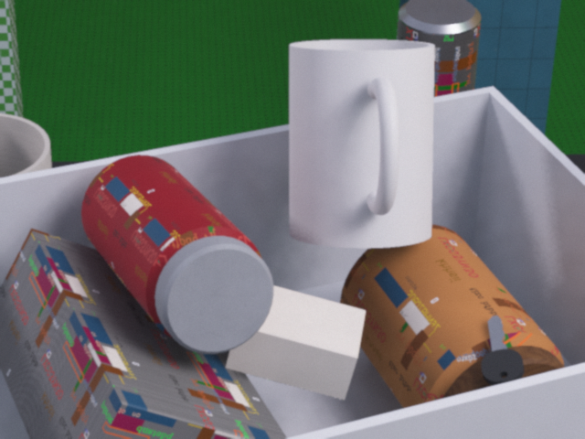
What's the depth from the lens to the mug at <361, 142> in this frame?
around 84.3 centimetres
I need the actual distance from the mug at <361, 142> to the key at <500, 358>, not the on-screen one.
around 13.2 centimetres
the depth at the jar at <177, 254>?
around 77.2 centimetres
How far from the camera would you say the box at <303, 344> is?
around 81.3 centimetres
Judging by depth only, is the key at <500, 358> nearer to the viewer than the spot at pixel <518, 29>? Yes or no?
yes
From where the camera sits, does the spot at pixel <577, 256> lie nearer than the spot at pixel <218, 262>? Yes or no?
no
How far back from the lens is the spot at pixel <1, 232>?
around 89.9 centimetres
